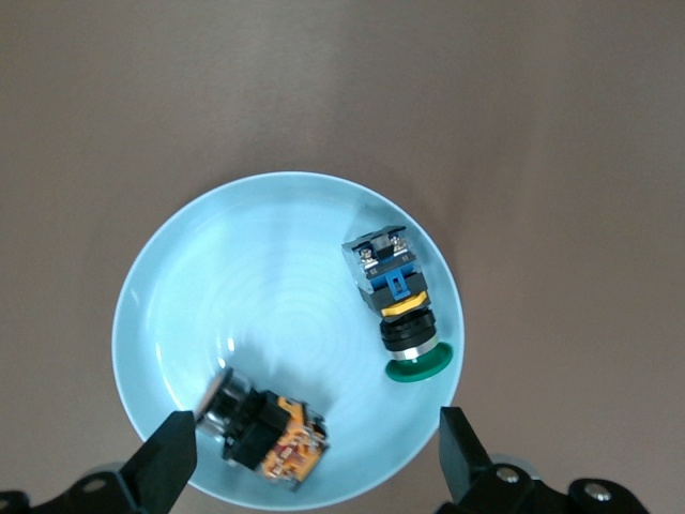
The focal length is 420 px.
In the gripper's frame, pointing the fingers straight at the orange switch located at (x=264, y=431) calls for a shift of 3 cm left and 3 cm down.
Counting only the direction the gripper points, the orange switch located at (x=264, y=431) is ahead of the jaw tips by 5 cm.
